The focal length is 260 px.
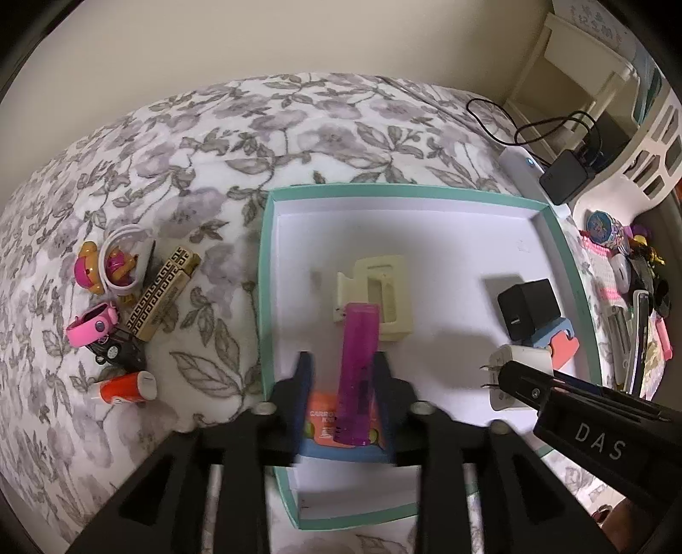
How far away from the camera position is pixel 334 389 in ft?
0.53

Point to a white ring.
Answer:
[126, 264]

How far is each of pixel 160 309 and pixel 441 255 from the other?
227mm

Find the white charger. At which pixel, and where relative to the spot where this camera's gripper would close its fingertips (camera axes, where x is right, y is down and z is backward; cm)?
(527, 356), offset (11.8, 0.5, 0.0)

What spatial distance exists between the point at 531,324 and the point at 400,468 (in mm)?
143

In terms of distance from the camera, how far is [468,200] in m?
0.21

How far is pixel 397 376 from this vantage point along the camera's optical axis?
0.551 ft

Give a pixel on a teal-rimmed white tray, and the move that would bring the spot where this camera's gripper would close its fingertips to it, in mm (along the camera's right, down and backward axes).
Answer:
(267, 298), offset (-45, -31, -29)

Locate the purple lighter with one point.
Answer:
[358, 371]

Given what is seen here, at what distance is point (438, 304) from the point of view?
189 millimetres

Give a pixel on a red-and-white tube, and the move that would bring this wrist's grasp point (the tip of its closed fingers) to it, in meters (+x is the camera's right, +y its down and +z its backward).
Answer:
[126,388], offset (-0.145, 0.030, 0.006)

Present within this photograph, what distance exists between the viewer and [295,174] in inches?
8.68

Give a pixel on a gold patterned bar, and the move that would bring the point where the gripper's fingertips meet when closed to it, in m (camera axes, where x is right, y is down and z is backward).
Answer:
(164, 294), offset (-0.128, -0.034, -0.031)

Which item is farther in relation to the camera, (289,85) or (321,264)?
(289,85)

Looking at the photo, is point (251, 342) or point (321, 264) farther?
point (321, 264)

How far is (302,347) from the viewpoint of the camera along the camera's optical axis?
0.17 metres

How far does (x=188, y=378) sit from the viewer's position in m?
0.16

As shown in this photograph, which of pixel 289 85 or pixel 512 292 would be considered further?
pixel 289 85

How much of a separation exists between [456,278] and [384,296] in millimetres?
80

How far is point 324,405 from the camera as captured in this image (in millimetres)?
139

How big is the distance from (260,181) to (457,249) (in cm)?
18.5

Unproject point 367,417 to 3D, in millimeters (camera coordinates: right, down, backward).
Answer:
(14, 65, -126)

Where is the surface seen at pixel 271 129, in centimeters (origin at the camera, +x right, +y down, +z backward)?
(-7.8, -18.4, -24.7)
